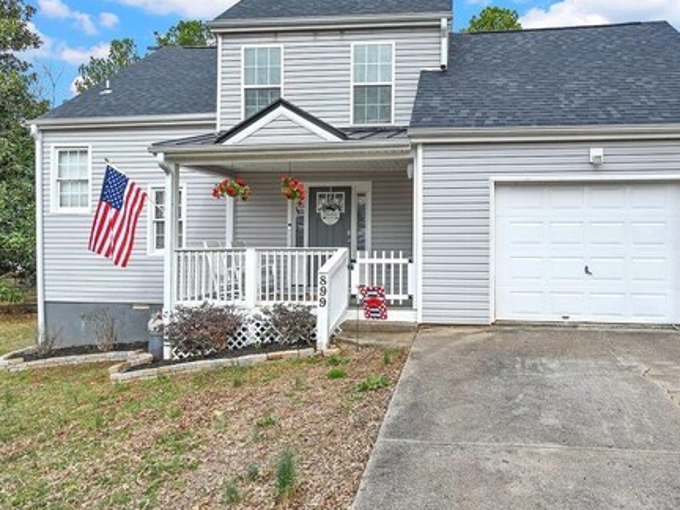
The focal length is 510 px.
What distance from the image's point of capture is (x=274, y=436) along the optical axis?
4375 mm

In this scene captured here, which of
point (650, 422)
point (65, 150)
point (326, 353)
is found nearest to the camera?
point (650, 422)

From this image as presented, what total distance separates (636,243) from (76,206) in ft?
37.5

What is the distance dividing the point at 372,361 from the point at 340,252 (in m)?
2.14

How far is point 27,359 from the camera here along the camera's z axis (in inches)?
369

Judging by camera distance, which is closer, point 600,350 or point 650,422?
point 650,422

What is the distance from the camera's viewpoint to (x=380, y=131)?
962cm

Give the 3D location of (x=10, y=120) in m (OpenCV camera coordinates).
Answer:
(-10.02, -4.16, 16.85)

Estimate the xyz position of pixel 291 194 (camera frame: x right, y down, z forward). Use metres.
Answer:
(-0.77, -1.02, 8.67)

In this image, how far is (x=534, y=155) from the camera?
772cm

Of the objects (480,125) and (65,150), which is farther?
(65,150)

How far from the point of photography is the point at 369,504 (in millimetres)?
3109

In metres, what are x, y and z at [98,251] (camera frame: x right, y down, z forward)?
(-3.65, -0.07, 8.31)

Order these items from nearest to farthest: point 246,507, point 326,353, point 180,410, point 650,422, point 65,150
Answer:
1. point 246,507
2. point 650,422
3. point 180,410
4. point 326,353
5. point 65,150

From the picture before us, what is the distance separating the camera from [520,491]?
3.13m

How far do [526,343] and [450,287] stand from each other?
1.68 meters

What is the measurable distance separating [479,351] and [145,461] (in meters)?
3.94

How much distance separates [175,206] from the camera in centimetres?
857

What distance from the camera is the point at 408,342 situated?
23.4ft

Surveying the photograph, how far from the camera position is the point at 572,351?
627cm

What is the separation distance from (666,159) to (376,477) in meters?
6.75

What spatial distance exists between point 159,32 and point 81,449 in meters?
30.9
